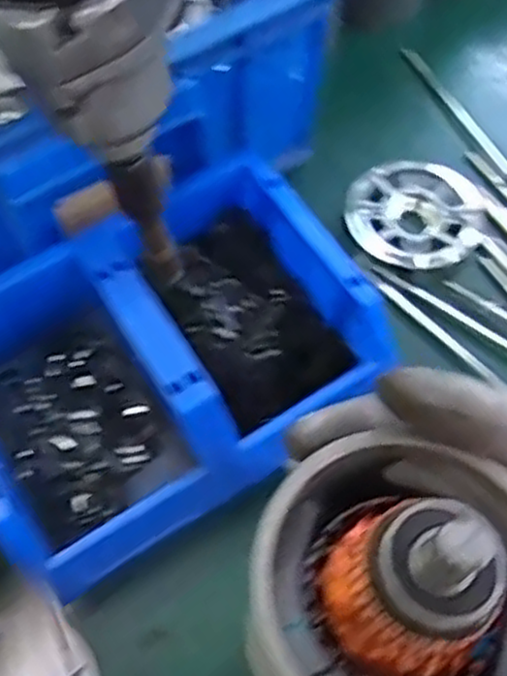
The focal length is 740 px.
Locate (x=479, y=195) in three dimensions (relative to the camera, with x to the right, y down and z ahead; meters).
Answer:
(0.143, -0.091, 0.474)

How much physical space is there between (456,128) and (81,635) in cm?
38.9

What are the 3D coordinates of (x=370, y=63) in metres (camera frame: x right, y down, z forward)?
(0.087, -0.203, 0.544)

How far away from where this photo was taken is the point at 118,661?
0.369 m

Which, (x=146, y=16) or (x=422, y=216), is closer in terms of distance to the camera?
(x=146, y=16)

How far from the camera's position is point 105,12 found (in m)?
0.155

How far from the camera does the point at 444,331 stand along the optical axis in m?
0.439

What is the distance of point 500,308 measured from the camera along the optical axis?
0.441 m

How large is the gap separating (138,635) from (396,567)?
0.252 metres

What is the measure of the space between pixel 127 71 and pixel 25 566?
248mm

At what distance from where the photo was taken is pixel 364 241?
0.459 meters

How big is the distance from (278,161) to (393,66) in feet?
0.441

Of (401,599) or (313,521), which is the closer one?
(401,599)

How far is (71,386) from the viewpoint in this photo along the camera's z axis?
43.2 centimetres

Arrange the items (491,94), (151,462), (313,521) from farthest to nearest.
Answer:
(491,94), (151,462), (313,521)

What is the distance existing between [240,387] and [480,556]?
0.868ft

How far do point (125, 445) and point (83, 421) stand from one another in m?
0.027

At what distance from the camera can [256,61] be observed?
38.7 cm

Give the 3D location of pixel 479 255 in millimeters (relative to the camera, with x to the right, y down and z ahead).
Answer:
(140, -51, 463)

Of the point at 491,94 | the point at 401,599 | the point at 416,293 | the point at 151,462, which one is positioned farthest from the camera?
the point at 491,94

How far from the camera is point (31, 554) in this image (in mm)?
343

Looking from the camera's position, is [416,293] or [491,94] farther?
[491,94]

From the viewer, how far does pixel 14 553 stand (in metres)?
0.338
